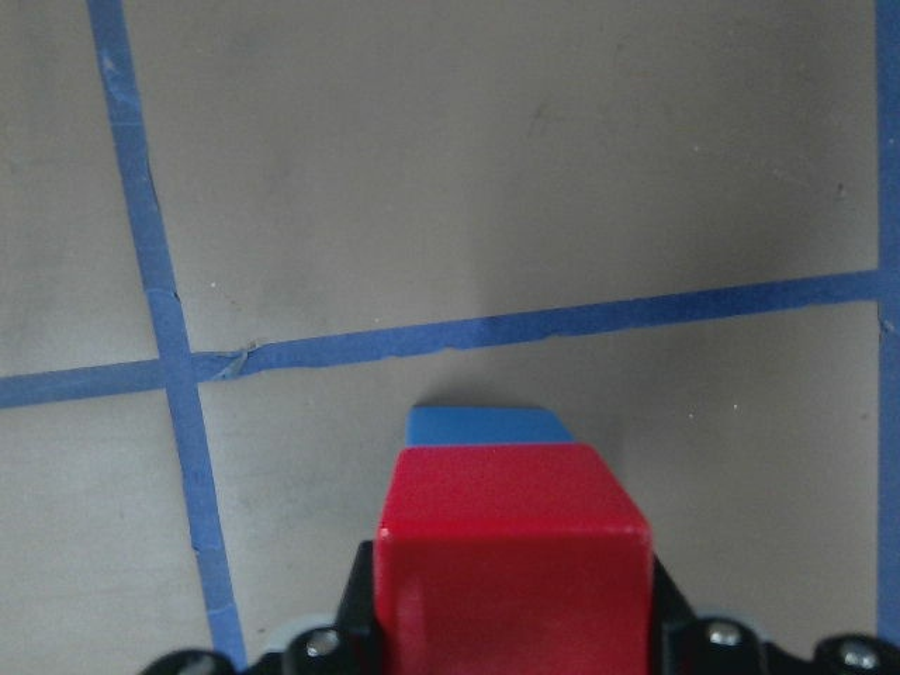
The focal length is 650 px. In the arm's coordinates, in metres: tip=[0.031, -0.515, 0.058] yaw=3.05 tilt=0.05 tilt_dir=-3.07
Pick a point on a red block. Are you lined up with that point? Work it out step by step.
Red block: pixel (513, 551)
Spot straight below the gripper: (500, 572)
Error right in the picture ~ -0.001 m
Error up in the picture ~ 0.019 m
Picture right, in the arm's axes = (cos(yaw), sin(yaw)) = (cos(3.05), sin(3.05)) = (-0.996, 0.091)
Picture up, in the arm's axes = (-sin(yaw), cos(yaw)) = (-0.091, -0.996)
Move = error right * picture right + error up * picture up = -0.001 * (-0.996, 0.091) + 0.019 * (-0.091, -0.996) = (-0.001, -0.019) m
Goal = tip + move = (0.031, -0.515) + (-0.001, -0.019) = (0.030, -0.534) m
Length of the move = sqrt((-0.001)**2 + (-0.019)**2) = 0.019 m
Lined up (within 0.02 m)? 0.019 < 0.02, so yes
